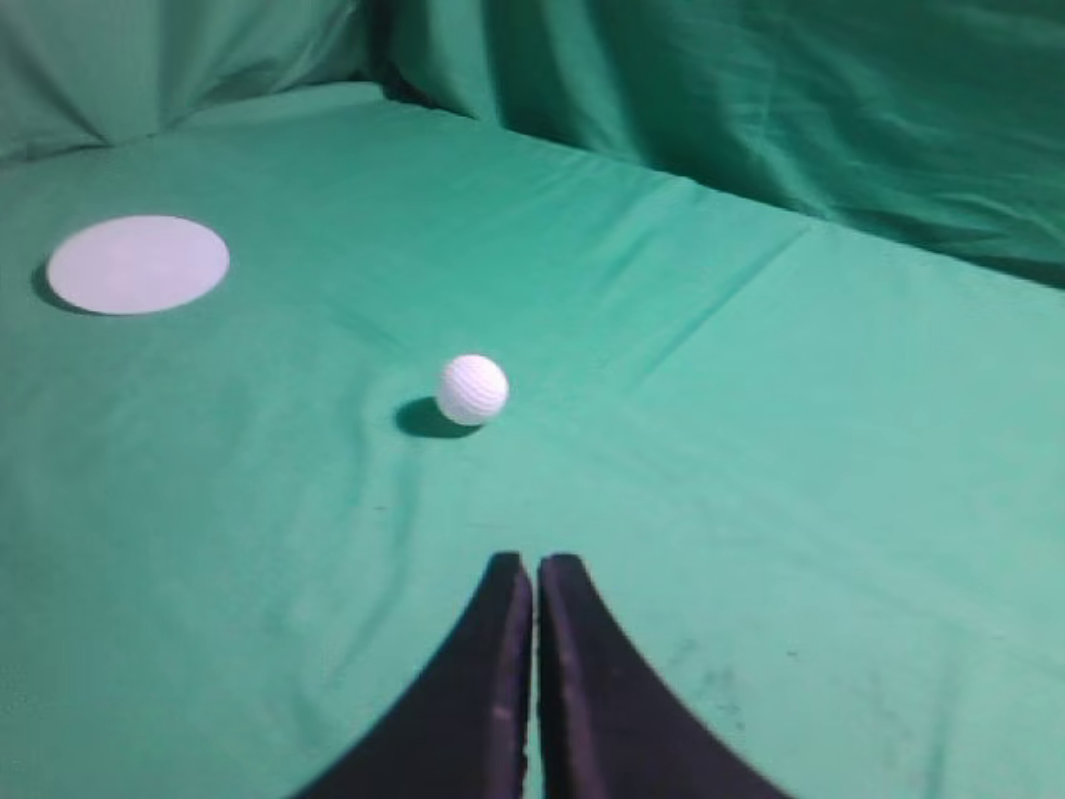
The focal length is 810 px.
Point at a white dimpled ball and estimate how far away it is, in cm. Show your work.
Position in the image: (475, 390)
Edge pixels: (462, 423), (484, 358)
Size in the image = sqrt((484 - 462)^2 + (423 - 358)^2) = 69 px
Physical size: about 3.8 cm
Distance = focal length * physical size / size in the image = 810 * 3.8 / 69 = 44.6 cm
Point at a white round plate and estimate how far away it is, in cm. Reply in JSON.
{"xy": [130, 265], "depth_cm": 60.5}
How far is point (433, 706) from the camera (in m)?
0.08
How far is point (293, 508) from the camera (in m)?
0.42
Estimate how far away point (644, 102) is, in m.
0.79
